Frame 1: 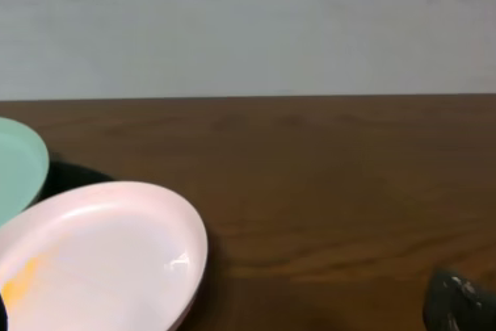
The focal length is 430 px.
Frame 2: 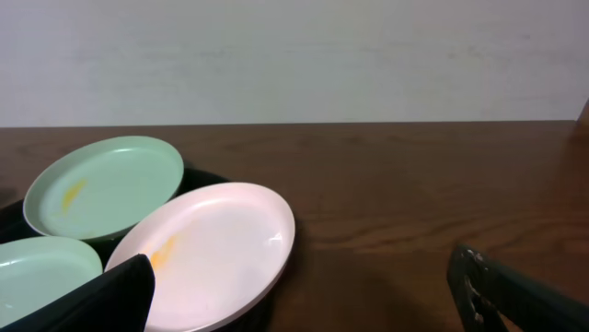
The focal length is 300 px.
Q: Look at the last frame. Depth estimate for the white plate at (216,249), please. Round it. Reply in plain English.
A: Around 12 in.
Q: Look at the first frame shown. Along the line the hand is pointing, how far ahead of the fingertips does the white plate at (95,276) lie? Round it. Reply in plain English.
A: 7 in more.
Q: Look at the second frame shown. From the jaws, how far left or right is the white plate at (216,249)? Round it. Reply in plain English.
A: Something like 3 in to the left.
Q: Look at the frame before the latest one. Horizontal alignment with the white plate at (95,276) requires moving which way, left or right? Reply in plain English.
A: Left, judging by the image.
